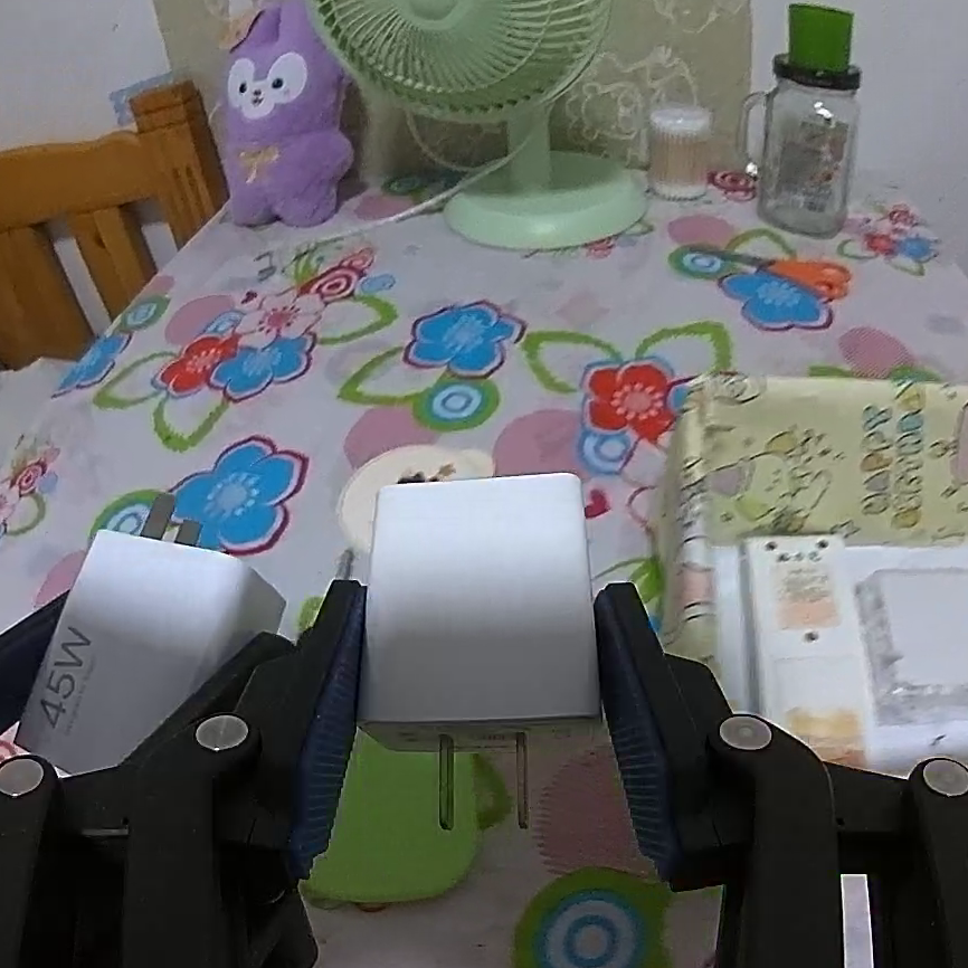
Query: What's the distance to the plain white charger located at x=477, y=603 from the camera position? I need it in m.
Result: It's about 0.110 m away.
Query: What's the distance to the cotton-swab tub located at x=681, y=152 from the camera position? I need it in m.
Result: It's about 0.545 m away.
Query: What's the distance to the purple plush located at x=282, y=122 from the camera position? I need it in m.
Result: It's about 0.557 m away.
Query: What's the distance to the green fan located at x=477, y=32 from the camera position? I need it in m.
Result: It's about 0.382 m away.
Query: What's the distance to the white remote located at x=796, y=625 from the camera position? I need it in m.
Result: It's about 0.235 m away.
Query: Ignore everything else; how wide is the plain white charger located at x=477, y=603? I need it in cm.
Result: That'd be about 3.7 cm.
